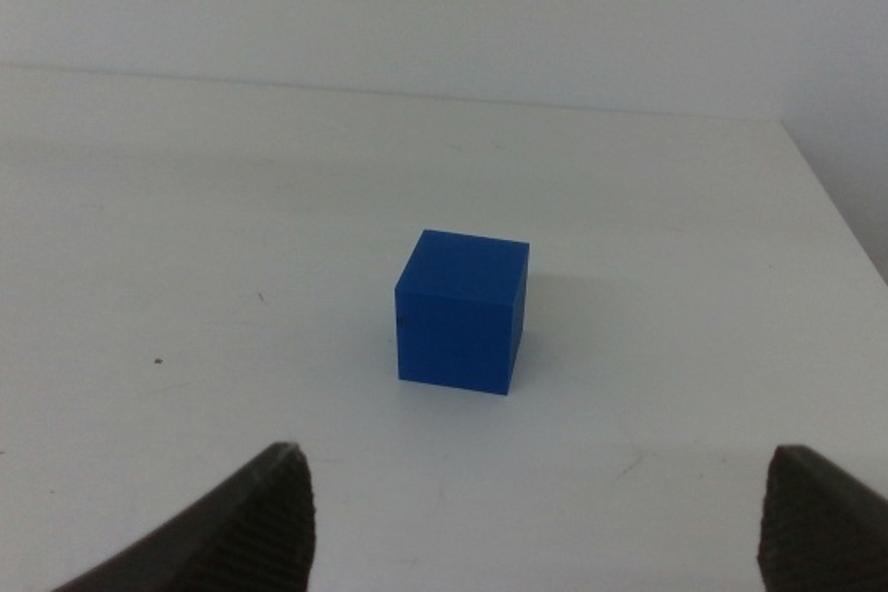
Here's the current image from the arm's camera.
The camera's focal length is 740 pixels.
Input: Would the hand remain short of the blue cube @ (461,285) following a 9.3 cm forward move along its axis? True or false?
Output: true
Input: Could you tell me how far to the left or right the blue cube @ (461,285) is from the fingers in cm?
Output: 2.3 to the left
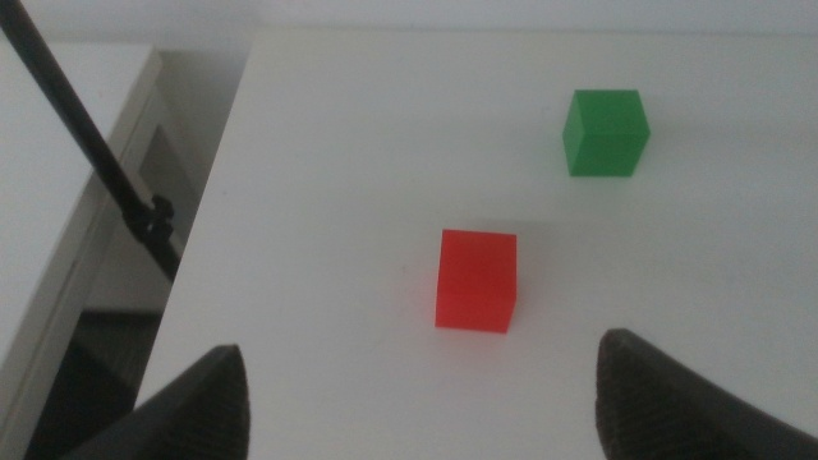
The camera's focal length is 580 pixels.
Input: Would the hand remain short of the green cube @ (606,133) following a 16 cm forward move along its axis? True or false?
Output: true
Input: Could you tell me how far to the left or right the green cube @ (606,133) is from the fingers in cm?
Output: 14.1 to the right
